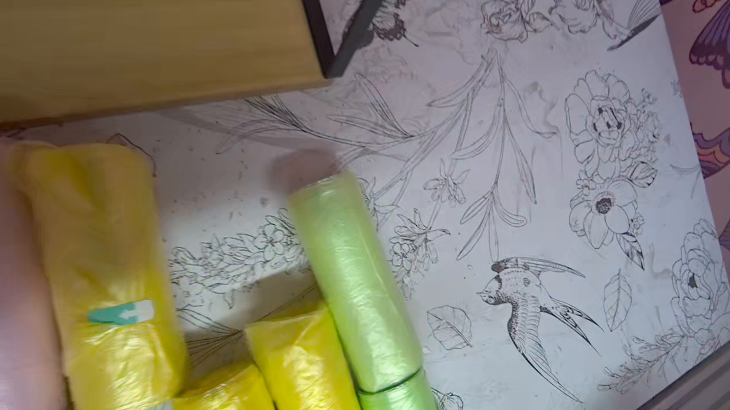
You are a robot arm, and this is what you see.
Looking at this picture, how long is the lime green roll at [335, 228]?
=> Around 0.132 meters, longest side.
